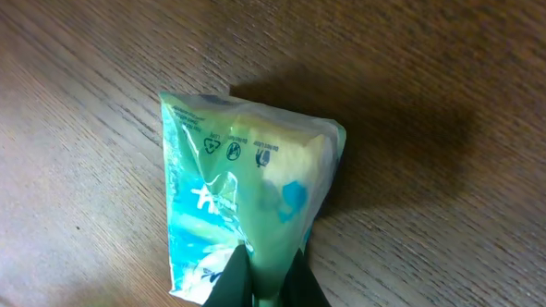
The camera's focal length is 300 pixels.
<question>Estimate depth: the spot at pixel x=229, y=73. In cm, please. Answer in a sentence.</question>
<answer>From where the picture was taken, the spot at pixel x=229, y=73 is about 10.4 centimetres away.</answer>
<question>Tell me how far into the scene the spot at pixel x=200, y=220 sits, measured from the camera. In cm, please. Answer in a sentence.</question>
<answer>The range from the camera to the spot at pixel x=200, y=220 is 9.7 centimetres.</answer>
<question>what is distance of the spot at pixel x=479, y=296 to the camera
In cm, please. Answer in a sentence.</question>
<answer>Along the camera's viewing axis, the spot at pixel x=479, y=296 is 8.9 centimetres out.</answer>
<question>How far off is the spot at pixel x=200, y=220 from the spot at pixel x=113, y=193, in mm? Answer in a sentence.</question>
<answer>Going straight from the spot at pixel x=113, y=193 to the spot at pixel x=200, y=220 covers 79 millimetres.</answer>
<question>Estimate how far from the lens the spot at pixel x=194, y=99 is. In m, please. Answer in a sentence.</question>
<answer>The distance between the lens and the spot at pixel x=194, y=99 is 0.091 metres.</answer>
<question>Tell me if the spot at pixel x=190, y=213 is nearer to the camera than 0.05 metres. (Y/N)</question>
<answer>N.</answer>
